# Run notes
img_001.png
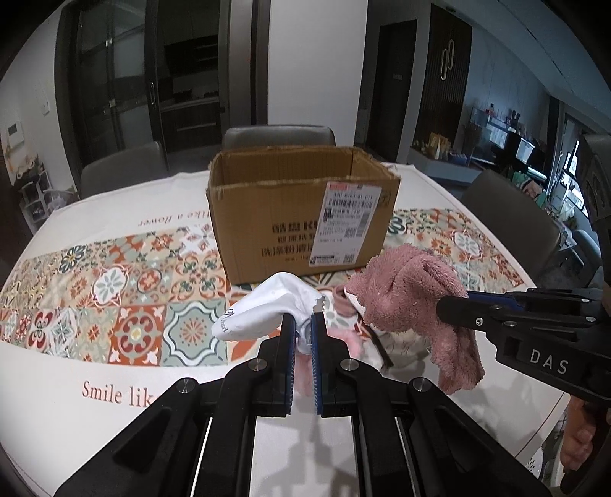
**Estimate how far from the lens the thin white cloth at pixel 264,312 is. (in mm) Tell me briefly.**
Approximately 132 mm.

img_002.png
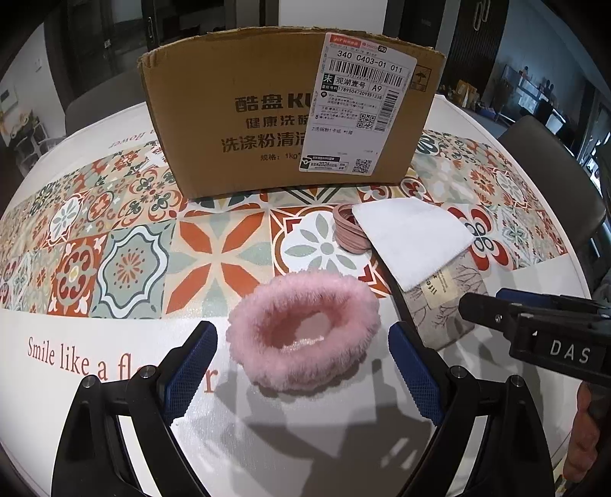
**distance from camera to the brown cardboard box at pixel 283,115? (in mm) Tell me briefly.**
151 mm, roughly.

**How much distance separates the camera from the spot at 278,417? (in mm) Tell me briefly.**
Around 124 mm.

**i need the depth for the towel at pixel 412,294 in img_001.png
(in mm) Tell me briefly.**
About 147 mm.

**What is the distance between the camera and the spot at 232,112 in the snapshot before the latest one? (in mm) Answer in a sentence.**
The depth is 1332 mm.

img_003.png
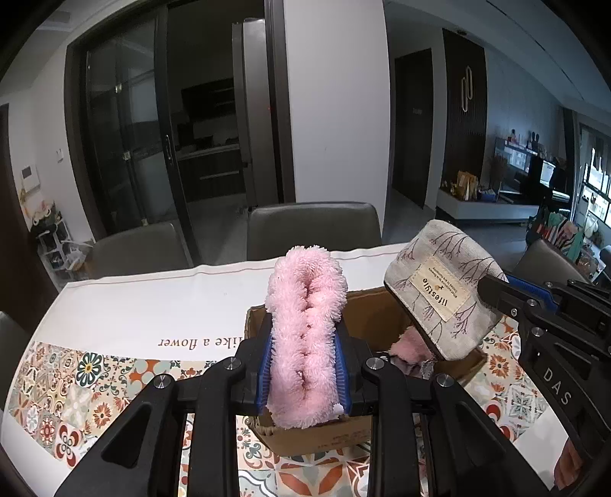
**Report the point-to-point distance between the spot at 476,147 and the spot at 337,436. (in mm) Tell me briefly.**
Around 3021 mm.

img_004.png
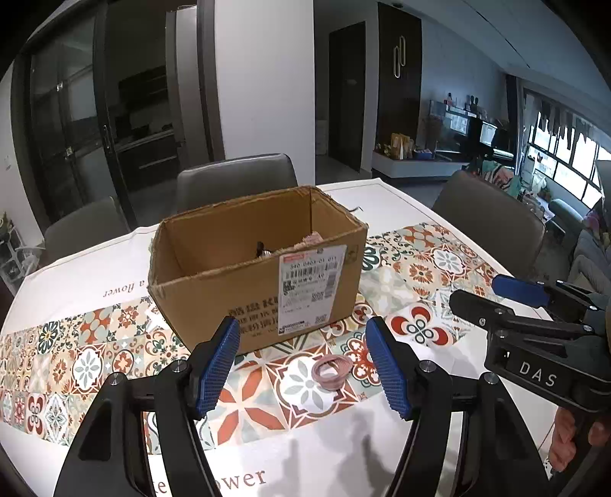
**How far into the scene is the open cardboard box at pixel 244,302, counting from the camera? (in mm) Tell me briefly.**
Approximately 231 mm.

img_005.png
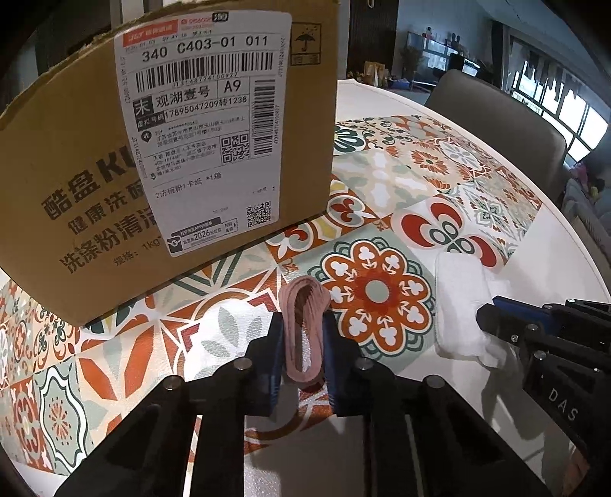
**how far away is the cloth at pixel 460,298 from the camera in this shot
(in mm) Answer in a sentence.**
The depth is 132 mm.

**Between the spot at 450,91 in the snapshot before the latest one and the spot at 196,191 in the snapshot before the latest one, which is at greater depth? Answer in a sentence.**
That's the spot at 450,91 in the snapshot before the latest one.

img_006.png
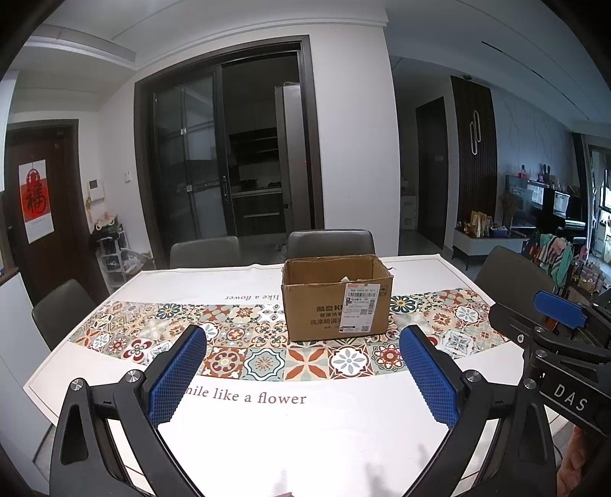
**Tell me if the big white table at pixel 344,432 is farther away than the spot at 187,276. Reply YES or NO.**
NO.

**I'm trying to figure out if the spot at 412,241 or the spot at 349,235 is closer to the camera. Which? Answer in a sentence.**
I'd say the spot at 349,235.

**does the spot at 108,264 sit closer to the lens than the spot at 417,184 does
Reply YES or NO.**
YES.

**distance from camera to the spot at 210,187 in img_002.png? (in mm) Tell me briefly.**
Around 198 mm.

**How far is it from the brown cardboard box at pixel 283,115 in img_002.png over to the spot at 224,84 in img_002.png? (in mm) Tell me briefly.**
Around 50 mm, point to point.

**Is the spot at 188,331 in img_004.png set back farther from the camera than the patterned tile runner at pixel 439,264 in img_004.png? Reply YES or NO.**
NO.

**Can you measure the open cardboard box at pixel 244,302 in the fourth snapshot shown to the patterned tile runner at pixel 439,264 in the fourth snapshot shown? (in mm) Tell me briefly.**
393 mm

